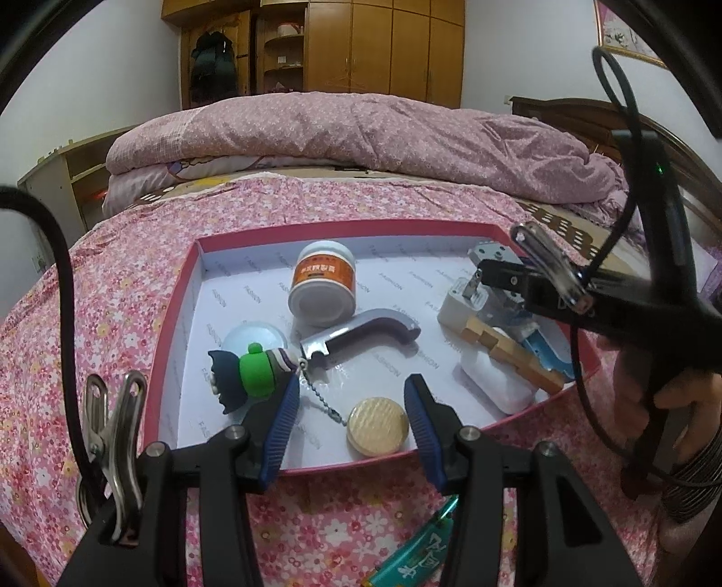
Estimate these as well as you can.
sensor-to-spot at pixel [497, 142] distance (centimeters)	55.0
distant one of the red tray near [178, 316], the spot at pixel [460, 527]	red tray near [178, 316]
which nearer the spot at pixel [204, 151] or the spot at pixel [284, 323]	spot at pixel [284, 323]
